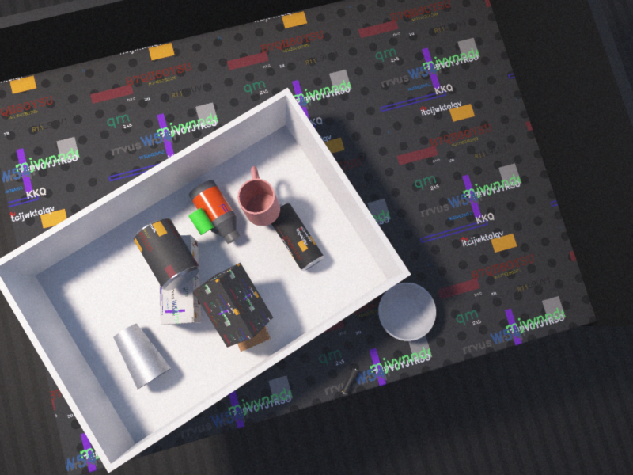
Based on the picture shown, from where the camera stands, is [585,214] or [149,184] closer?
[149,184]

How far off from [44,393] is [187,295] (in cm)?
100.5

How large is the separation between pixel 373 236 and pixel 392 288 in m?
0.138

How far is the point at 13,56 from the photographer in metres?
1.165

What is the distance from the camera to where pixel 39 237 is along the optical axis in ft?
3.405

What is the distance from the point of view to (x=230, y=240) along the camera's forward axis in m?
1.179

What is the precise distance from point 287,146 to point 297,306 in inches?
12.99

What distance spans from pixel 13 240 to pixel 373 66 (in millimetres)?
1280

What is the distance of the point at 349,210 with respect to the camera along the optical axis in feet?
3.848

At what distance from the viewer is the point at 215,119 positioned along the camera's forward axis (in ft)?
4.127

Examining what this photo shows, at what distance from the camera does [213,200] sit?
1174mm

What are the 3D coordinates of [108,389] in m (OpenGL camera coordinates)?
(-0.399, -0.291, -1.170)

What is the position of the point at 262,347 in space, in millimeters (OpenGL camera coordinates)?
(-106, -215, -1196)

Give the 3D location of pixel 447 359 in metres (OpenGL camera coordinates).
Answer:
(0.261, -0.242, -1.215)

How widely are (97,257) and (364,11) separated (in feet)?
2.485

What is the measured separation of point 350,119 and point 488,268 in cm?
42.0

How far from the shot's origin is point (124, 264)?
120.4cm

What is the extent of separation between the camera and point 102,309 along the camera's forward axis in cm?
119.0

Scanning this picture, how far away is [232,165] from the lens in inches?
48.95
